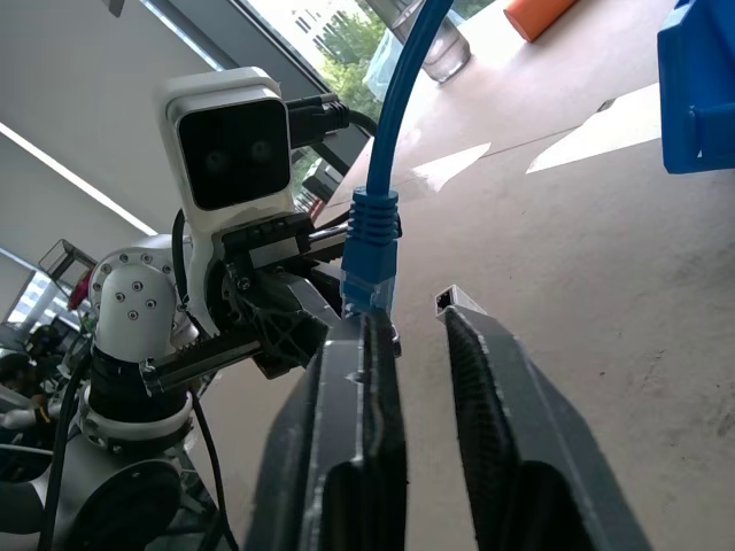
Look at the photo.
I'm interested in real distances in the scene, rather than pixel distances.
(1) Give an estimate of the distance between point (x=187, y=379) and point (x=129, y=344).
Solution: 0.109 m
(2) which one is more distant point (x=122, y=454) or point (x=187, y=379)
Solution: point (x=122, y=454)
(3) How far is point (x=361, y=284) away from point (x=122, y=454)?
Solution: 0.245 m
